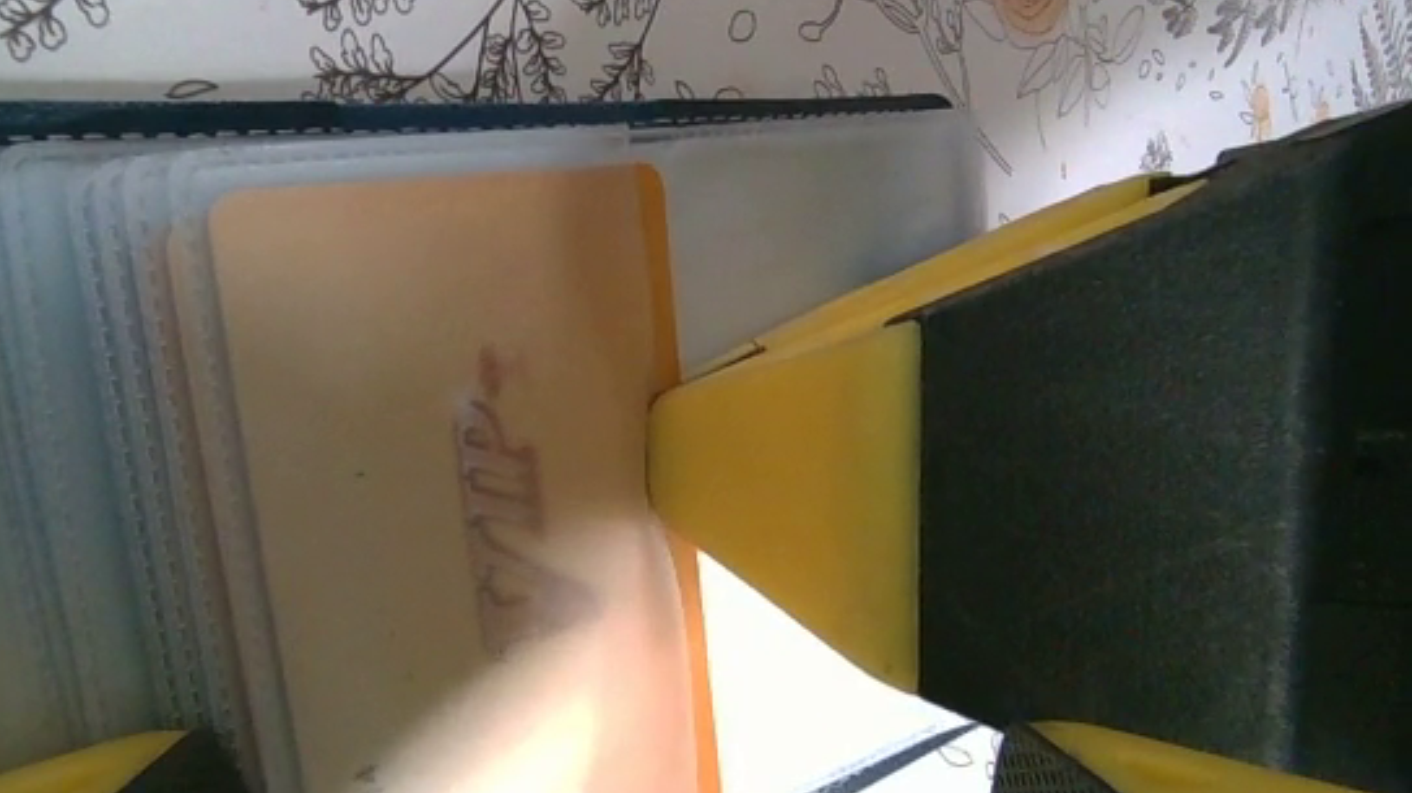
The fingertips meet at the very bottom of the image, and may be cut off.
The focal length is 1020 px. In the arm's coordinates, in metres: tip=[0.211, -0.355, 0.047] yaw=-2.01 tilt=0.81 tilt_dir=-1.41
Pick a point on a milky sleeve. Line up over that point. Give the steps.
Milky sleeve: at (37, 427)
Spot straight below the gripper: (496, 722)
Gap right in the picture: about -0.042 m
Gap up in the picture: about 0.033 m
Picture right, in the arm's axes = (cos(yaw), sin(yaw)) = (cos(-2.01), sin(-2.01)) = (-0.425, -0.905)
Picture up, in the arm's axes = (-sin(yaw), cos(yaw)) = (0.905, -0.425)
Move = gap right * picture right + gap up * picture up = -0.042 * (-0.425, -0.905) + 0.033 * (0.905, -0.425) = (0.048, 0.024) m
Goal = tip + move = (0.211, -0.355) + (0.048, 0.024) = (0.259, -0.331) m
Length of the move = sqrt(0.048^2 + 0.024^2) = 0.054 m
Lined up to begin with (within 0.02 m)? 0.054 >= 0.02, so no
